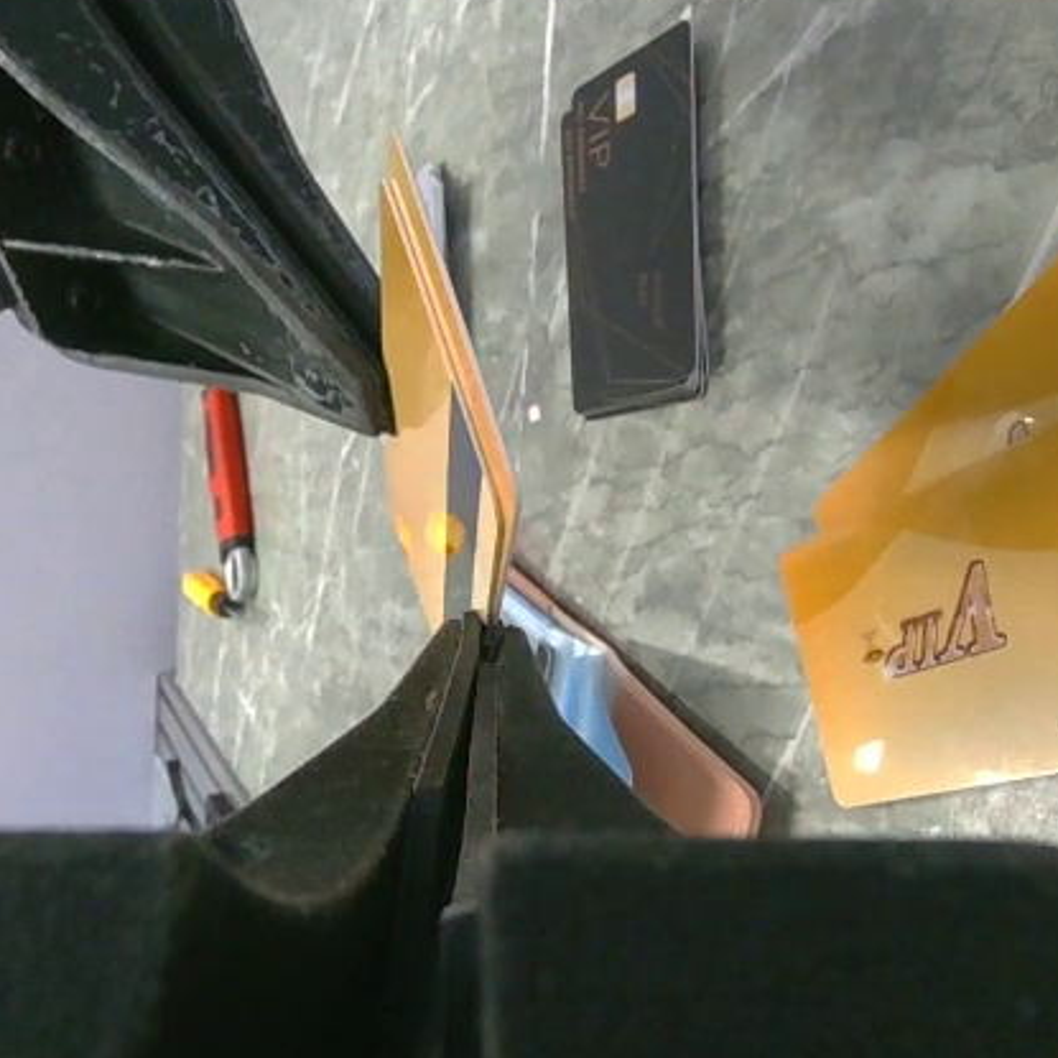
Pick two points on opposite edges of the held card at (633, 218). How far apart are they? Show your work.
Real span ≈ 9.1 cm
Edges: (628, 54), (640, 408)
Span in the image = √((640 − 628)² + (408 − 54)²) = 354 px
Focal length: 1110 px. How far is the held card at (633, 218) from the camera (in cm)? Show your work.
Depth = focal length × real span / span in the image = 1110 × 9.1 / 354 = 28.5 cm
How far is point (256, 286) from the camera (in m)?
0.18
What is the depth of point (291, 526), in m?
0.56
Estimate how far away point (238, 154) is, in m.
0.18
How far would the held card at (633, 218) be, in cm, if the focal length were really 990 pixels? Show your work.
Depth = focal length × real span / span in the image = 990 × 9.1 / 354 = 25.4 cm
